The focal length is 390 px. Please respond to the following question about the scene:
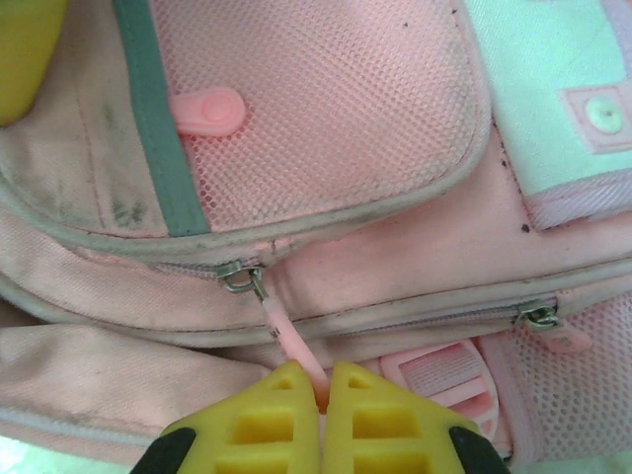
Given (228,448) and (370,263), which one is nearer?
(228,448)

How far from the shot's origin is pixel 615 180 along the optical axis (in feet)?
0.383

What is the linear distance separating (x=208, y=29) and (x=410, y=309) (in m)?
0.102

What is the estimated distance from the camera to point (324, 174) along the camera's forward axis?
0.106 metres

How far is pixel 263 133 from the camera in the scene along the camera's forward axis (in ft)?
0.356

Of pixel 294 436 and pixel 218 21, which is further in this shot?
pixel 218 21

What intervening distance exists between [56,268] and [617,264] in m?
0.167

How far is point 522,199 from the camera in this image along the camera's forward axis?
11.9cm

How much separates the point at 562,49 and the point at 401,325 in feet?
0.345

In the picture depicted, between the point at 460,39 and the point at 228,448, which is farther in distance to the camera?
the point at 460,39

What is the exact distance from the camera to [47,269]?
11.0 centimetres

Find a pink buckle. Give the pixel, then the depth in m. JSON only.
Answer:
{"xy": [444, 370], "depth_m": 0.119}

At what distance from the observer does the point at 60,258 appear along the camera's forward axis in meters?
0.111

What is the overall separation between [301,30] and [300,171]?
0.153 feet

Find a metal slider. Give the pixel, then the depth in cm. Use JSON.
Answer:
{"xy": [241, 276], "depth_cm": 10.7}

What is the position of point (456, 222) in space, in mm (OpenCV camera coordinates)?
(43, -6, 118)

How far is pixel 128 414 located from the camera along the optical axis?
0.100 metres

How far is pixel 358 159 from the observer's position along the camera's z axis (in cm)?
10.8

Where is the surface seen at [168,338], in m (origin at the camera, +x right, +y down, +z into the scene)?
(-0.043, 0.029, 0.114)

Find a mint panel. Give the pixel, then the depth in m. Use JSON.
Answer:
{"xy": [553, 89], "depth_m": 0.124}
